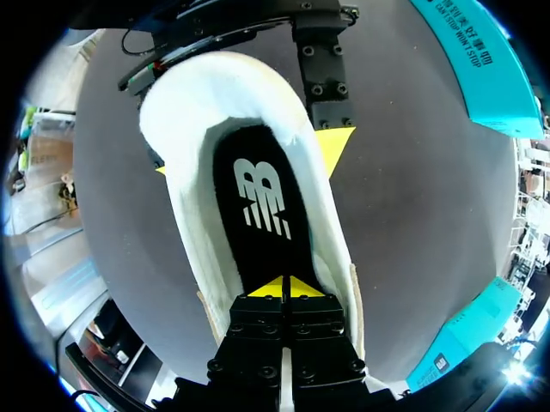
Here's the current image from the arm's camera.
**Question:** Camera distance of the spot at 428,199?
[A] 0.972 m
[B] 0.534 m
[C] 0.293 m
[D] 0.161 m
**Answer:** [D] 0.161 m

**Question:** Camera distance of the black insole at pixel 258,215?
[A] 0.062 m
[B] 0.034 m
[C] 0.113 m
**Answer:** [C] 0.113 m

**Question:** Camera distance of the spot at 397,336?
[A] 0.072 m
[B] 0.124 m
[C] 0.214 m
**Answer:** [C] 0.214 m

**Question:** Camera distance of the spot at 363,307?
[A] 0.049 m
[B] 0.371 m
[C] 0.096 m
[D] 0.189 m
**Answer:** [D] 0.189 m

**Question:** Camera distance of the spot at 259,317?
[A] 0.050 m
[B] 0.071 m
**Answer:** [B] 0.071 m

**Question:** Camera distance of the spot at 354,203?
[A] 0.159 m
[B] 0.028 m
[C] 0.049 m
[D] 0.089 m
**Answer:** [A] 0.159 m

